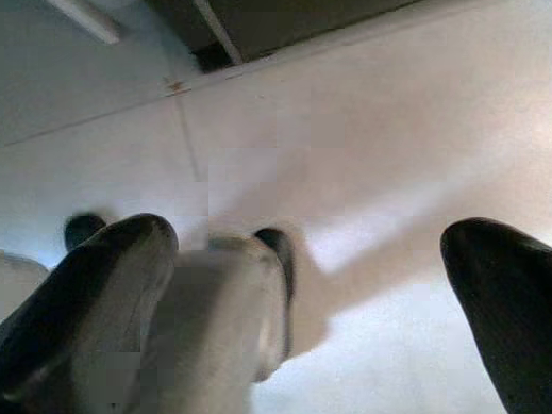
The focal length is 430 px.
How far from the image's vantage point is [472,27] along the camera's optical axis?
1.886ft

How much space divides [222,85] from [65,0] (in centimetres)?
22.2

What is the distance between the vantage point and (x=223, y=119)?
62.6 cm

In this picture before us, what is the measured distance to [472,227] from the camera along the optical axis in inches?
3.69

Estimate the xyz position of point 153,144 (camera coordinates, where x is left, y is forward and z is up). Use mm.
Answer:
(179, 630, 92)

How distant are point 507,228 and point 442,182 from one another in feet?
1.740

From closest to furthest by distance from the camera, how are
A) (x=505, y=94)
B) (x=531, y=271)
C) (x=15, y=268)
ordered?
(x=531, y=271) < (x=15, y=268) < (x=505, y=94)

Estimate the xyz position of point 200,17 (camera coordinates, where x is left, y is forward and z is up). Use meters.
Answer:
(0.082, 0.460, 0.205)

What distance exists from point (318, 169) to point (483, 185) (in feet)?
0.731

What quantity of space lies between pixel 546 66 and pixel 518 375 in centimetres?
62.2

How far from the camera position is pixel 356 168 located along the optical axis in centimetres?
60.2

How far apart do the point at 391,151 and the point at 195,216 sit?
292mm

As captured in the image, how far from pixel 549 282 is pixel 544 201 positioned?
0.592m

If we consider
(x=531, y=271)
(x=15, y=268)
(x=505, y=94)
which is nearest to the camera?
(x=531, y=271)

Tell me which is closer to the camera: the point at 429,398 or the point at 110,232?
the point at 110,232

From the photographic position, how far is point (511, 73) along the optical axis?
57.2 cm

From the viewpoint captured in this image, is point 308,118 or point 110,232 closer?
point 110,232

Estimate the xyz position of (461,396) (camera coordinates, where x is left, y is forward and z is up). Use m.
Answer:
(-0.251, 0.592, -0.256)

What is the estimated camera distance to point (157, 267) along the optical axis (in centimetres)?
9.5

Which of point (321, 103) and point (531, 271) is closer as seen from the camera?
point (531, 271)

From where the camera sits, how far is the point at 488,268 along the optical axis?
83mm

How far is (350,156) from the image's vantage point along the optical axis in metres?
0.602

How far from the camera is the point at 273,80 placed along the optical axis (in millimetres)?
610
